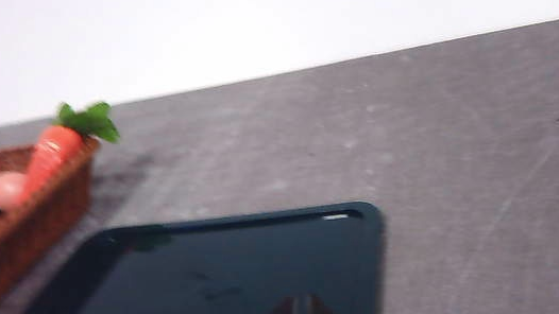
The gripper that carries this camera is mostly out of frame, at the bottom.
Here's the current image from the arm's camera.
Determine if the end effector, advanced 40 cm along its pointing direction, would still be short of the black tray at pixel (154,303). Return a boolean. false
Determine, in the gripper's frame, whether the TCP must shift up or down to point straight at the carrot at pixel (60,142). down
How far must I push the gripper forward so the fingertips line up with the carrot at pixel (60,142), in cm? 34.9
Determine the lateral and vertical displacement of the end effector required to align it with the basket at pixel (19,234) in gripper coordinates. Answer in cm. left 23.3, then down 10.6
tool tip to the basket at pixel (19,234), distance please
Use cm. 36.4
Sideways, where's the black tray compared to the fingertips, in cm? left 10.3
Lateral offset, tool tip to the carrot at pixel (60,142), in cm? left 23.1
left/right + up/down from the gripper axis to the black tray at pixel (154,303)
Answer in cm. left 10.3, then down 12.5
